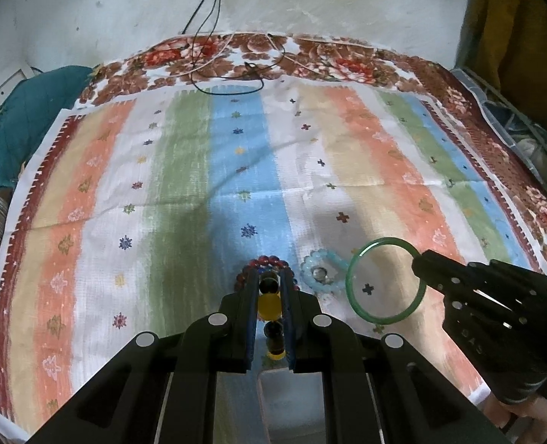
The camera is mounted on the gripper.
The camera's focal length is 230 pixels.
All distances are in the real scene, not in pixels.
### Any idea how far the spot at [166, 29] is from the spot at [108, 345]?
~966 millimetres

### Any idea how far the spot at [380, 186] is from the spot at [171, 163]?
~382 millimetres

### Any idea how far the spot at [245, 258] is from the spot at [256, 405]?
~188 millimetres

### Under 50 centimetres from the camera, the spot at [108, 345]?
yes

